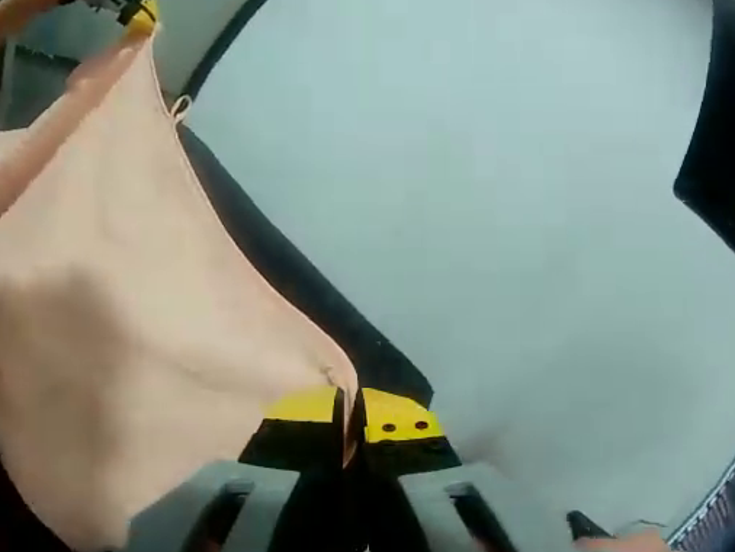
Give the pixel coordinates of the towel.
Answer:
(109,336)

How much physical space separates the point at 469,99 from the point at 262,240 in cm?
59.1

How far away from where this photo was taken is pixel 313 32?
70.5 cm

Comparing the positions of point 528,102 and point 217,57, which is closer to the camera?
point 528,102

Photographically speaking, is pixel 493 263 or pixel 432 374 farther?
pixel 432 374

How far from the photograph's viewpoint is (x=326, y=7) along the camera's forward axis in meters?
0.68

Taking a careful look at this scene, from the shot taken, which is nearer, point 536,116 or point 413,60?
point 536,116

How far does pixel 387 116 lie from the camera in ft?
2.21

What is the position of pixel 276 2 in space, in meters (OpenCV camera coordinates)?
(-0.317, -0.967, 0.730)

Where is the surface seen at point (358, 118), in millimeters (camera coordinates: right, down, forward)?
(-21, -394, 698)

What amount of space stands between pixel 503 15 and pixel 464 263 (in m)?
0.67

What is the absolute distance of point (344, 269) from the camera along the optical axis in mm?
759

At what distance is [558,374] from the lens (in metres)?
0.60

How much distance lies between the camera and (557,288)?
0.59 metres

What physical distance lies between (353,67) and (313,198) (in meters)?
0.38

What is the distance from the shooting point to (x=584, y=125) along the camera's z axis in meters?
0.51

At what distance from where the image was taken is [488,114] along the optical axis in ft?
1.94

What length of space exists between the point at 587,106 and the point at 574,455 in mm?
885
